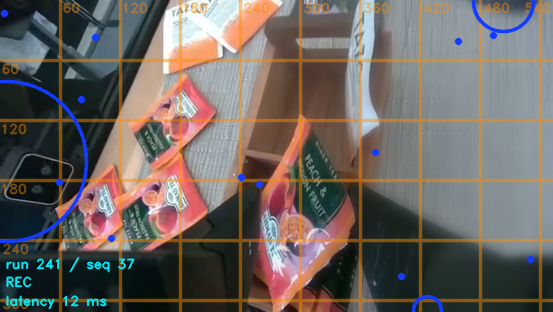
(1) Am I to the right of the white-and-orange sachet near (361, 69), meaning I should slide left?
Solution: No
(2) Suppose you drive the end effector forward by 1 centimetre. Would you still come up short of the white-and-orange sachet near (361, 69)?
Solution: Yes
